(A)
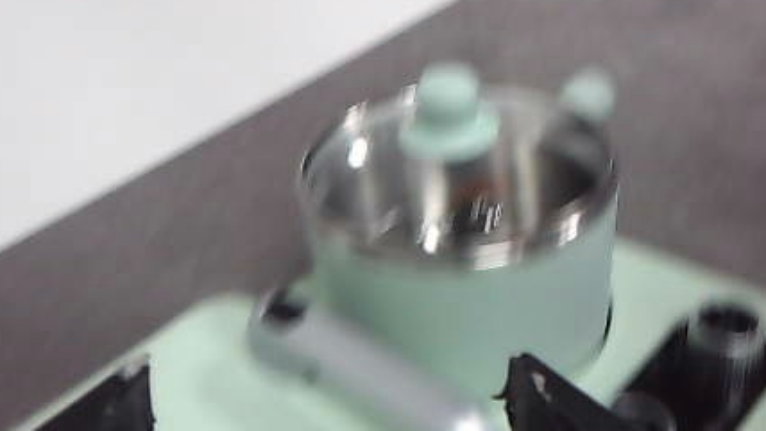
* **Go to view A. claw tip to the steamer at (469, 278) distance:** 23.1 cm.
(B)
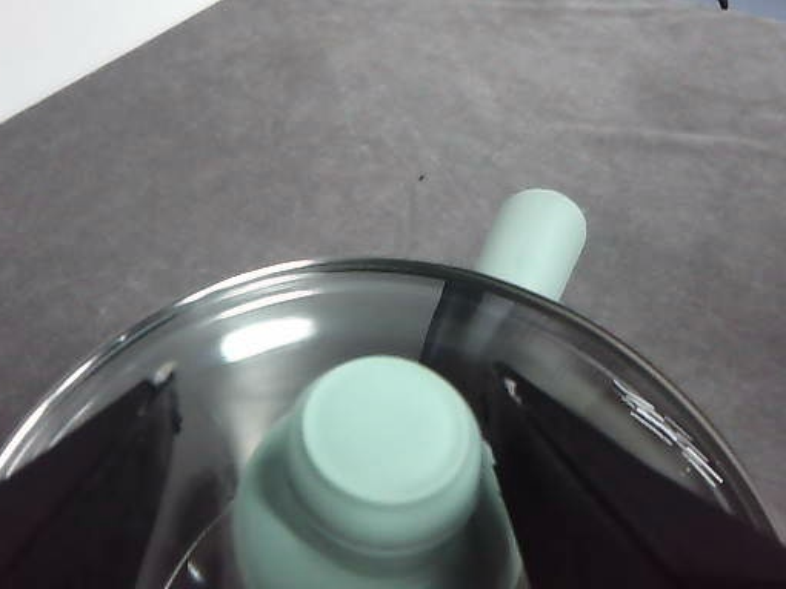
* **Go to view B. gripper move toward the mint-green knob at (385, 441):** 0.8 cm right, then 0.2 cm down, then 1.2 cm back.
